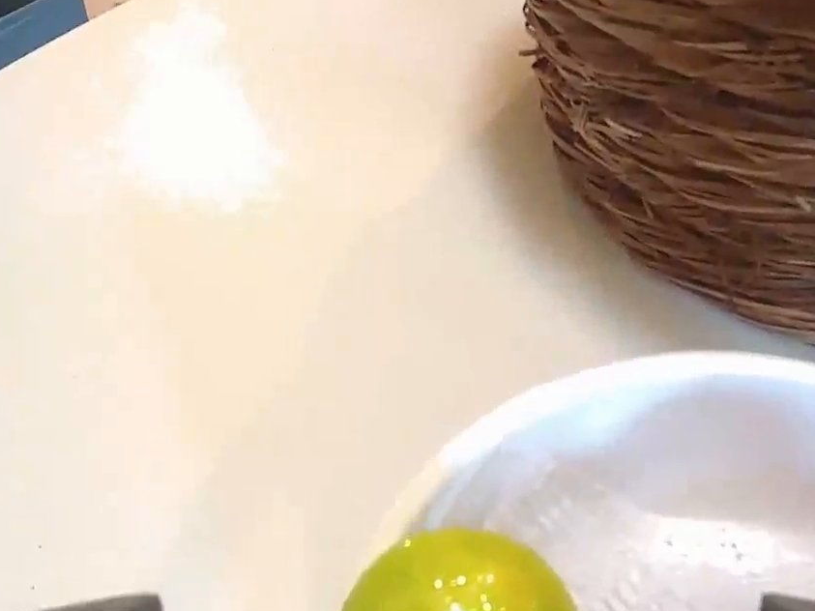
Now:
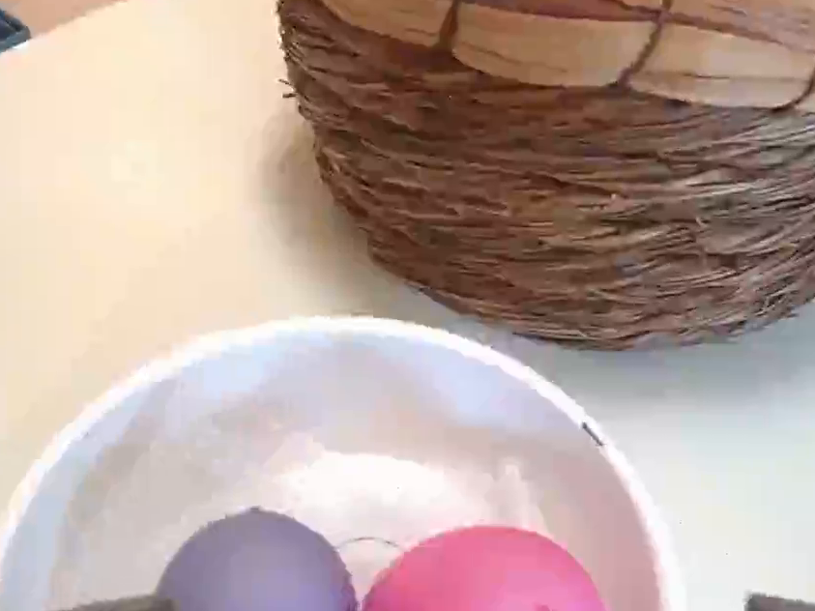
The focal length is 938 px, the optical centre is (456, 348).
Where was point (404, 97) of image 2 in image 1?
[764, 60]
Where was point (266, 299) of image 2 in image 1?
[510, 305]
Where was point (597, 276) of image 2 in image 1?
out of view
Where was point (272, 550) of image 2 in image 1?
out of view
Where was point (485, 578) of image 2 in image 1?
out of view
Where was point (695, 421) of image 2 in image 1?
out of view
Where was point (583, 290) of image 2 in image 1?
out of view
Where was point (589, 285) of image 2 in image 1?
out of view
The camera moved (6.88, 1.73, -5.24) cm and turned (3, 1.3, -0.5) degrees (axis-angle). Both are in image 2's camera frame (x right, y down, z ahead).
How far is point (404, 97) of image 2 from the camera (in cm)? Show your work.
Same point in image 1: (764, 60)
Lens distortion: small
Corrected for the turn = (764, 60) rotated by (-3, -1.3, 0.5) degrees = (739, 117)
Disparity in x = 739 - 404 = 335 px
Pixels from centre = 739 - 456 = 283 px
Depth = (focal length × move right - pixels from centre × move ahead) / disparity = (938 × 6.88 - 283 × (-5.24)) / 335 = (6453.44 - (-1482.92)) / 335 = 7936.36 / 335 = 23.7 cm
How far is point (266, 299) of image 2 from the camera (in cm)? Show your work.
Same point in image 1: (510, 305)
Lens distortion: small
Corrected for the turn = (510, 305) rotated by (-3, -1.3, 0.5) degrees = (489, 355)
Disparity in x = 489 - 266 = 223 px
Pixels from centre = 489 - 456 = 33 px
Depth = (focal length × move right - pixels from centre × move ahead) / disparity = (938 × 6.88 - 33 × (-5.24)) / 223 = (6453.44 - (-172.92)) / 223 = 6626.36 / 223 = 29.7 cm
